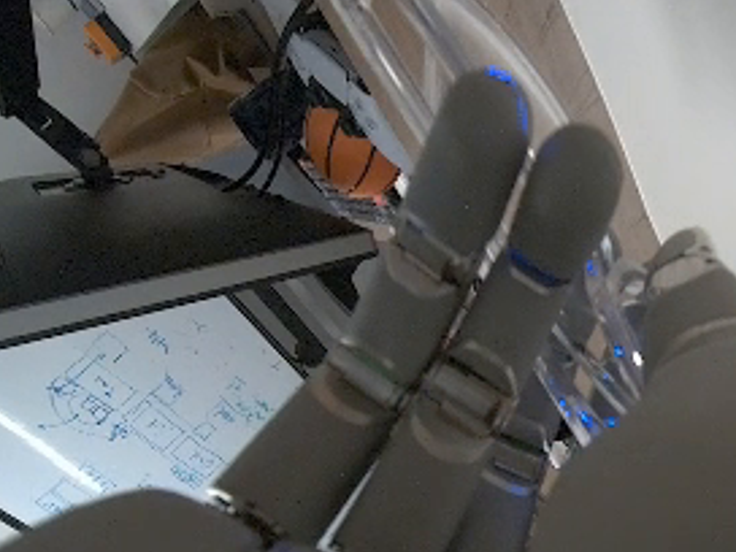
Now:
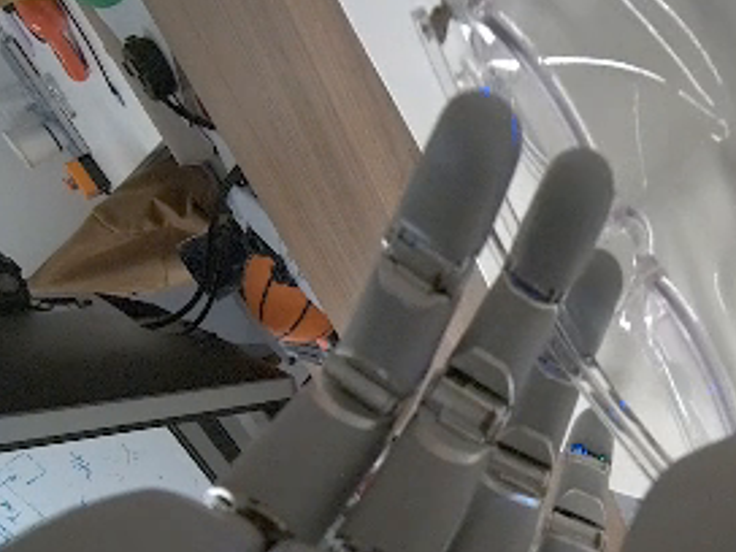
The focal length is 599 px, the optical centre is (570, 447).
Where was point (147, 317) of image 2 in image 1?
[219, 183]
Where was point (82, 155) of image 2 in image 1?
[98, 15]
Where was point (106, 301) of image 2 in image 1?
[177, 171]
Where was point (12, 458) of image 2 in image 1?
[98, 336]
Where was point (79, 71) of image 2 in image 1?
out of view
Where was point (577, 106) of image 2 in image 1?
out of view
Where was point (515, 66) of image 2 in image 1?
out of view
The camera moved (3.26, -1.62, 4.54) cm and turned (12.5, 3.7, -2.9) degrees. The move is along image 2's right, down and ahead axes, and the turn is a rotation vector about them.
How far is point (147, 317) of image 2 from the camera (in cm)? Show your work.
Same point in image 1: (219, 183)
Lens distortion: small, but non-square pixels can throw off triangulation
Depth ~ 69.7 cm
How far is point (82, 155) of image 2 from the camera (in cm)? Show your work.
Same point in image 1: (98, 15)
Lens distortion: small, but non-square pixels can throw off triangulation
Depth ~ 148.7 cm
